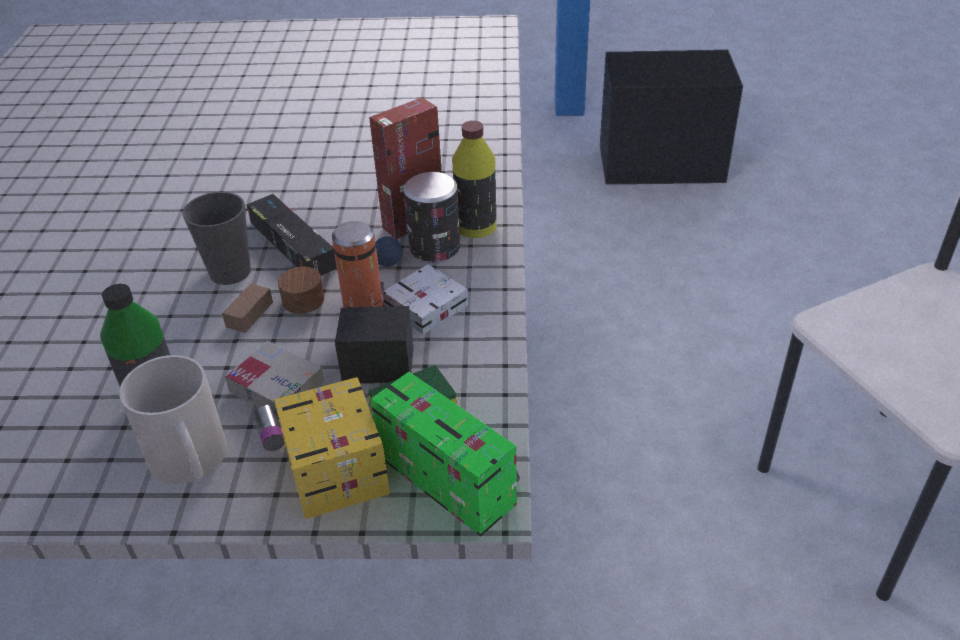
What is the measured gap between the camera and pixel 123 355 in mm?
1029

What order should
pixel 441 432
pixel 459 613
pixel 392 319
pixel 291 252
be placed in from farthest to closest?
pixel 459 613
pixel 291 252
pixel 392 319
pixel 441 432

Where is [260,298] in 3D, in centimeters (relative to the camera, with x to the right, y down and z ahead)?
(-29.3, -2.9, 123.7)

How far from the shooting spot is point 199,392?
985mm

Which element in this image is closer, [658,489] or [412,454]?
[412,454]

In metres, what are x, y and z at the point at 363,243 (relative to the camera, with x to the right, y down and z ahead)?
(-0.144, -0.095, 1.147)

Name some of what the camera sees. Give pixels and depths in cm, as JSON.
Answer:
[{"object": "box", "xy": [403, 156], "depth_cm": 129.5}, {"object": "ball", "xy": [388, 251], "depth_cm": 129.3}]

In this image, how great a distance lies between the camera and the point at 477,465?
919mm

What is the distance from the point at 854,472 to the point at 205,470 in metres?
1.644

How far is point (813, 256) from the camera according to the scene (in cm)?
278.3

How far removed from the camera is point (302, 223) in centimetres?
134.7

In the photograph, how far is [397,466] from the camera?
1.032 metres

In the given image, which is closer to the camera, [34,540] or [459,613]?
[34,540]

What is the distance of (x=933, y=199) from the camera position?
2988mm

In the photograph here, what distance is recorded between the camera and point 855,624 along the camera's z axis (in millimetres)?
1875

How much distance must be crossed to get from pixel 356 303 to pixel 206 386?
0.260 metres

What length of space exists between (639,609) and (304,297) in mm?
1084

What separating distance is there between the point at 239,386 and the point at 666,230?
6.629ft
